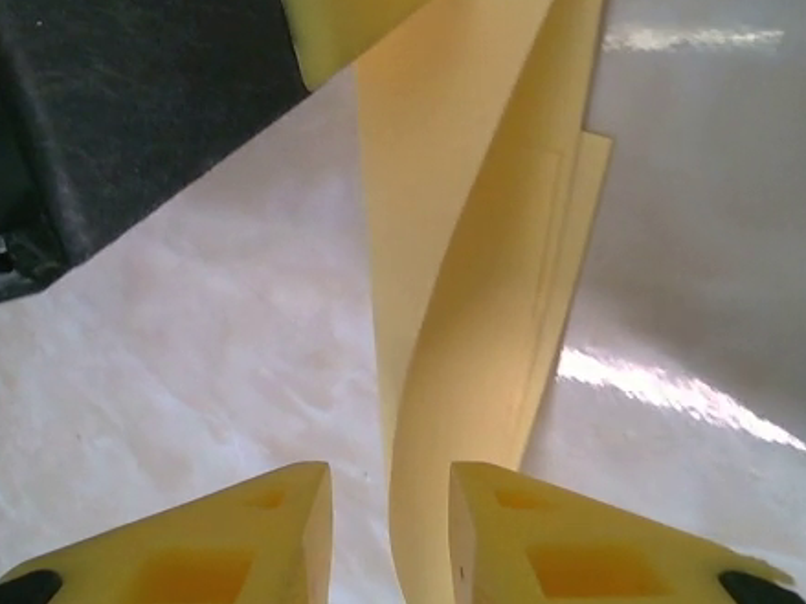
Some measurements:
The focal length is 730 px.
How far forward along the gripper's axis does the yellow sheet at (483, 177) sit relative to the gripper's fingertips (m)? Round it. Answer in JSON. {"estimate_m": 0.05}
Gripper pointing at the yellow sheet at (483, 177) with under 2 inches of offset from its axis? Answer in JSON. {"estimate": true}
